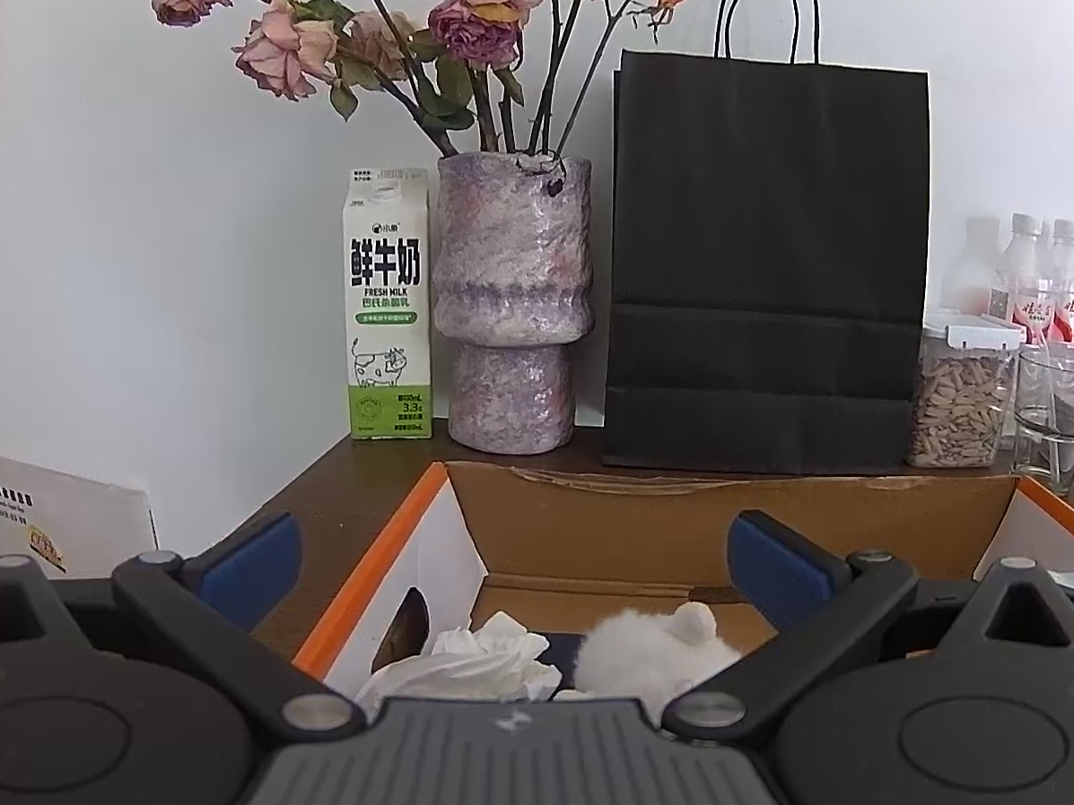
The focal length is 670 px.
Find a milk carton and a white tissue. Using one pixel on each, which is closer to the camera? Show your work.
Milk carton: at (384, 214), depth ≈ 54.9 cm
White tissue: at (493, 663), depth ≈ 19.8 cm
Comparison: 19.8 < 54.9
Closer: white tissue
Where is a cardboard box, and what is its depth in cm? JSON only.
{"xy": [554, 550], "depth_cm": 34.4}
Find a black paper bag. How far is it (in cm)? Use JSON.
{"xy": [772, 190], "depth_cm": 48.1}
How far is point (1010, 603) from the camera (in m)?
0.074
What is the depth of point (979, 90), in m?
0.513
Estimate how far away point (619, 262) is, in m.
0.508
